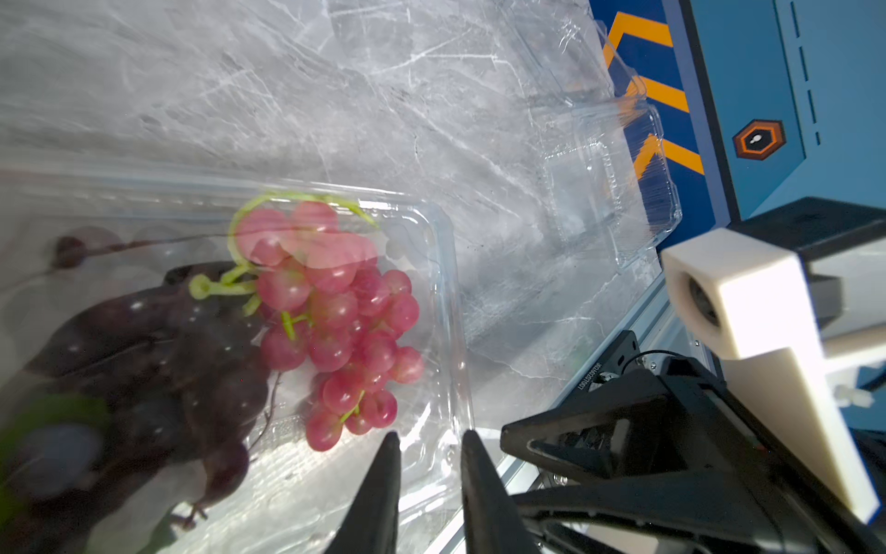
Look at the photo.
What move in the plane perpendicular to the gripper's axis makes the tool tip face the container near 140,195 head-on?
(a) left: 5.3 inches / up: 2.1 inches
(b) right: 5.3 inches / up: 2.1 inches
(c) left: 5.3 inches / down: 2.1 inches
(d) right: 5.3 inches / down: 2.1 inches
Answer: (a) left: 5.3 inches / up: 2.1 inches
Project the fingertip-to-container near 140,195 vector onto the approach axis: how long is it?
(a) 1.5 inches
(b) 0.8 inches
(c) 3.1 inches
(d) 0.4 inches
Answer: (c) 3.1 inches
